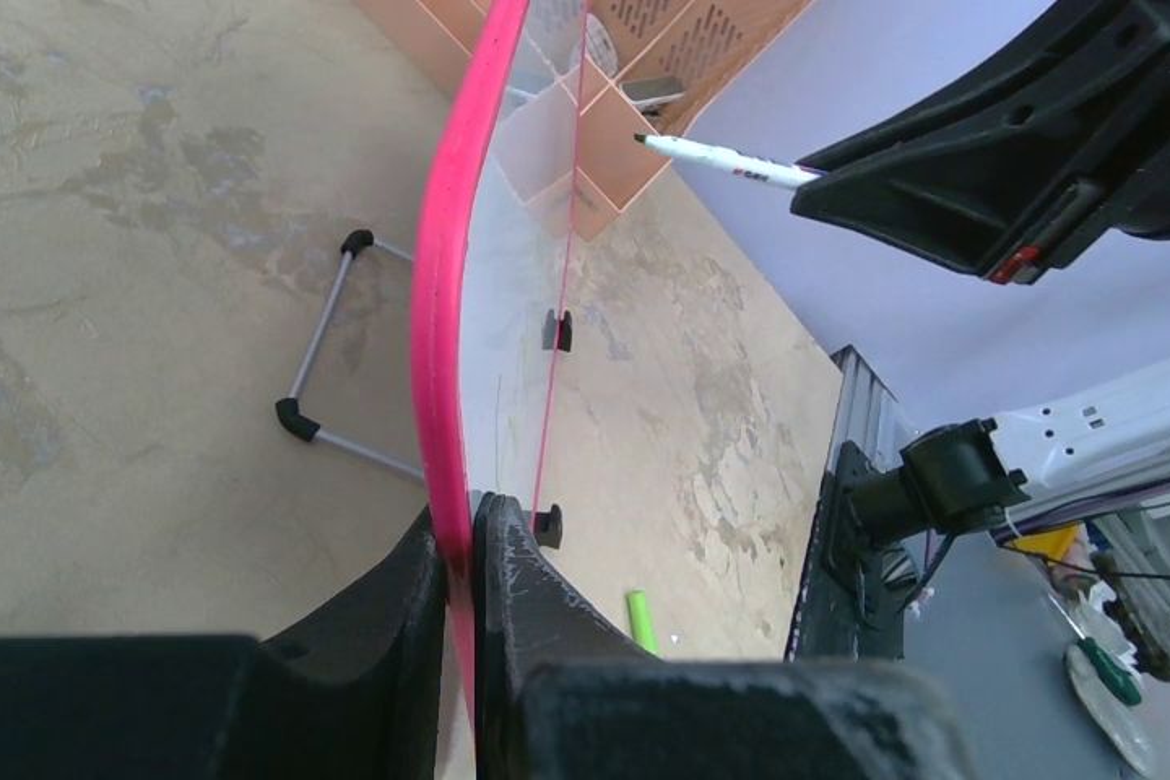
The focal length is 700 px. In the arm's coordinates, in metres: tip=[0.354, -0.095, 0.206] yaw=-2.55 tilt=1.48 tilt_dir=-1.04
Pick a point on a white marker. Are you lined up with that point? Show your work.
White marker: at (758, 169)
Going straight down, the gripper lands at: (216, 695)
Offset right in the picture ≈ 0.110 m
Offset up in the picture ≈ 0.175 m
Picture right, in the arm's axes = (cos(yaw), sin(yaw)) = (cos(-2.55), sin(-2.55)) = (-0.830, -0.558)
Picture up, in the arm's axes = (-sin(yaw), cos(yaw)) = (0.558, -0.830)
Move = offset right · picture right + offset up · picture up = 0.110 · (-0.830, -0.558) + 0.175 · (0.558, -0.830) = (0.006, -0.207) m
New position = tip + move = (0.354, -0.095) + (0.006, -0.207) = (0.360, -0.302) m
Distance to move = √(0.006² + (-0.207)²) = 0.207 m
Lined up (within 0.02 m)? 0.207 ≥ 0.02, so no
